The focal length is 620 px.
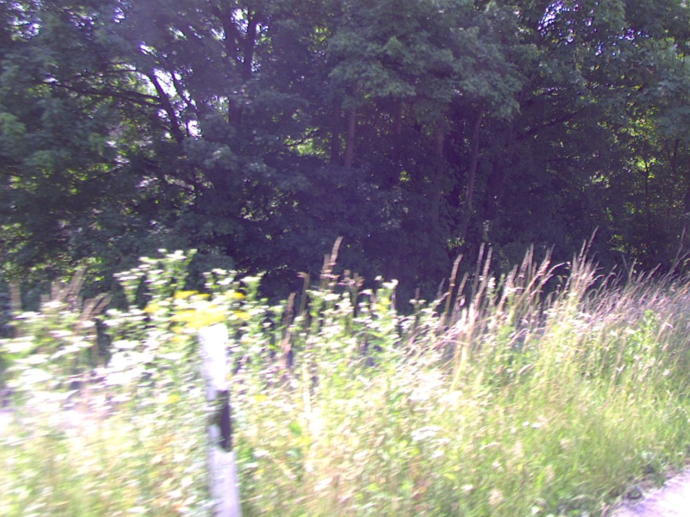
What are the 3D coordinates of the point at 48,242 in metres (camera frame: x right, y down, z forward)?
(-4.68, -0.27, 10.20)

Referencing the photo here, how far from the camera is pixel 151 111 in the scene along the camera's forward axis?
14.8 meters

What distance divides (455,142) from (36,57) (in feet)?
35.7

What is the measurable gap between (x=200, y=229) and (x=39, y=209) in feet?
7.70

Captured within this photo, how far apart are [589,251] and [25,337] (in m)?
13.1

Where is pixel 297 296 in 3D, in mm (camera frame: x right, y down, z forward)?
(-786, 610, 10651)

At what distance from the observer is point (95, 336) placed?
8.54 metres

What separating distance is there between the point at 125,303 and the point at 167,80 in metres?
5.77

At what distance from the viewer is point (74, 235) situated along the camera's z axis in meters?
9.12

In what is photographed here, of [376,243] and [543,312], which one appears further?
[376,243]

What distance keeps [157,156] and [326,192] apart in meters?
2.82

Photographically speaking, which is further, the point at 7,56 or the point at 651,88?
the point at 651,88

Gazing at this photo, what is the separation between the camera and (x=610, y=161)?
1544cm

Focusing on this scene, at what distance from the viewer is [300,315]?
10233 millimetres

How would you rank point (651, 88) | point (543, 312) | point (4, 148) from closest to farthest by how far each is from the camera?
1. point (4, 148)
2. point (651, 88)
3. point (543, 312)

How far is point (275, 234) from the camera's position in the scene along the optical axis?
11337 mm

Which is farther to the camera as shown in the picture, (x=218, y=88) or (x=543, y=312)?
(x=543, y=312)

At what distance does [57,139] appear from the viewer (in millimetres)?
8848

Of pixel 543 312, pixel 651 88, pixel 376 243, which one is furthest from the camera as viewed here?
pixel 376 243

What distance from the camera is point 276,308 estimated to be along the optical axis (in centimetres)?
985

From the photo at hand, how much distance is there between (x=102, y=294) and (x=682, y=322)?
7.33 metres

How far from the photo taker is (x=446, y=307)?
1163cm

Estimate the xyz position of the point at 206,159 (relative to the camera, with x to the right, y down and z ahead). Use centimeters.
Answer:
(-187, -131, 852)
